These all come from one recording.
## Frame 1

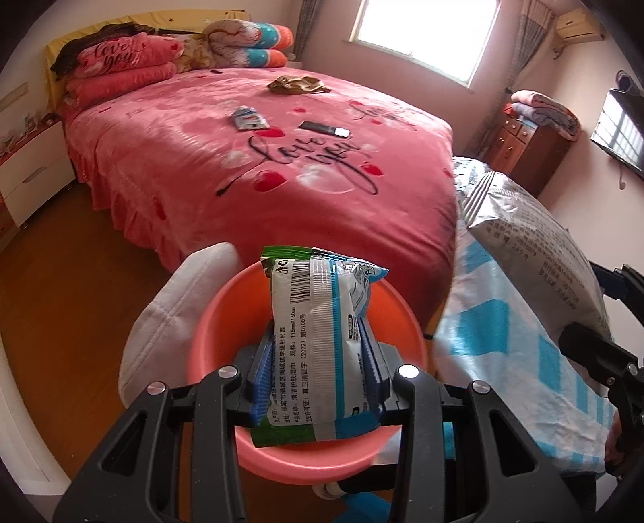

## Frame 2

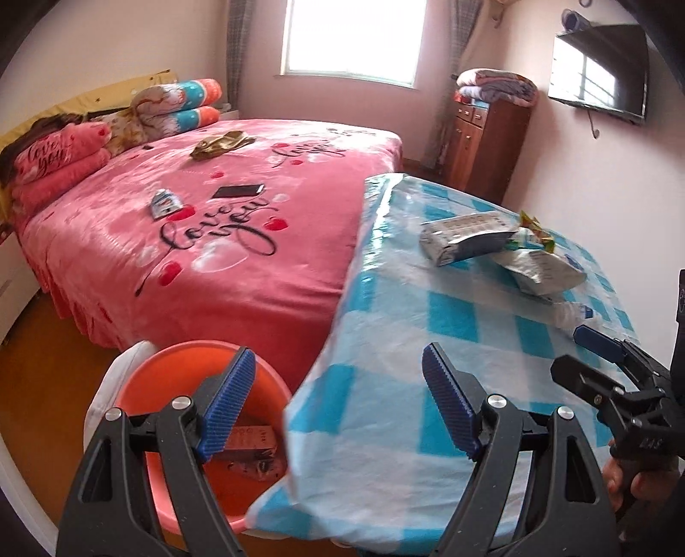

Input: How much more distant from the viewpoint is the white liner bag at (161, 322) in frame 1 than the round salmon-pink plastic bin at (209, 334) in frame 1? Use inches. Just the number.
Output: 1.1
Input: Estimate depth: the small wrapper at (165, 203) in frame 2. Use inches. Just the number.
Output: 22.5
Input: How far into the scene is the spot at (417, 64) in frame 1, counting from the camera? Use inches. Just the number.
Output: 72.0
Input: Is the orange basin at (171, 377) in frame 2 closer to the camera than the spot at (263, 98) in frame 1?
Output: Yes
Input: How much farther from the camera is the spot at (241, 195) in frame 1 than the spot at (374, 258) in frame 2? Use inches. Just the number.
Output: 3.3
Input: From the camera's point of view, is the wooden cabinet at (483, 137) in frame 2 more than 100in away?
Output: No
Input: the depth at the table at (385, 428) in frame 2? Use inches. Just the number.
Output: 6.2
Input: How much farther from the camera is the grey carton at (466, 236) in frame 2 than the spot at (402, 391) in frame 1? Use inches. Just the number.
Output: 8.5
